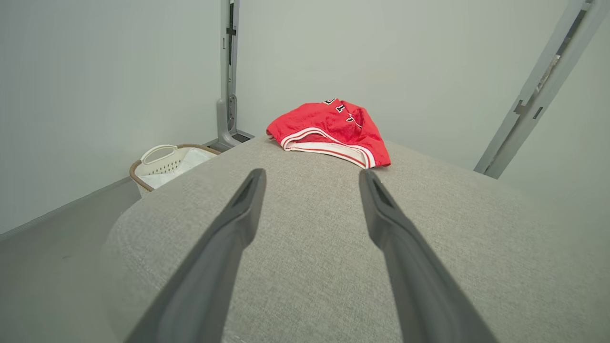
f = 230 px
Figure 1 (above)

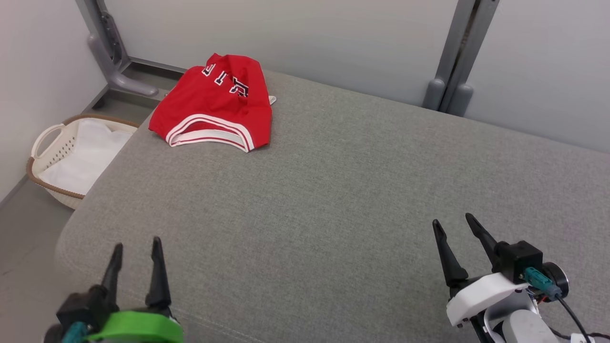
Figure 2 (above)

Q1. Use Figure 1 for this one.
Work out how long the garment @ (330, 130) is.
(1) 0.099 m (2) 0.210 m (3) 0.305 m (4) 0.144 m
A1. 2

